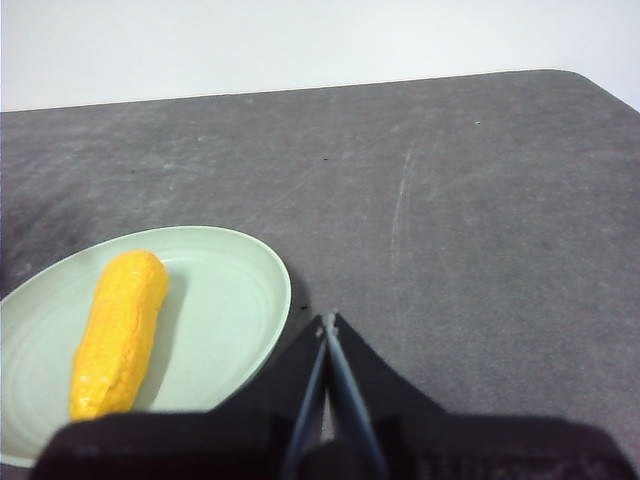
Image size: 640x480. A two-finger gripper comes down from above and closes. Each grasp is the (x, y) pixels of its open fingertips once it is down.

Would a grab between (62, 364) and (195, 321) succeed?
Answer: Yes

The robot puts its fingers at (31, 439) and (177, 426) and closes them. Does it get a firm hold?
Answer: No

